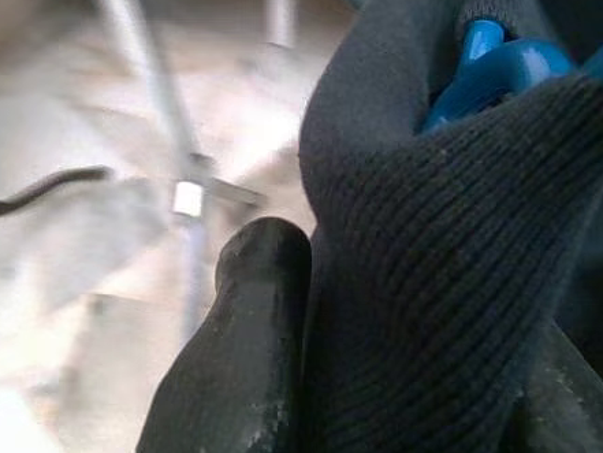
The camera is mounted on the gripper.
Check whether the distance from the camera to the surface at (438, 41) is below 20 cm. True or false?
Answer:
true
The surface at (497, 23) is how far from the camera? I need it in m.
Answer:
roughly 0.102 m
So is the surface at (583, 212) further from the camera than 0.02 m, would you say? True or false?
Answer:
true
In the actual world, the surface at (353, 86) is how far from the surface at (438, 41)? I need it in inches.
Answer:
roughly 1.1 in
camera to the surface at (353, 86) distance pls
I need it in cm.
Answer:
roughly 8.1 cm
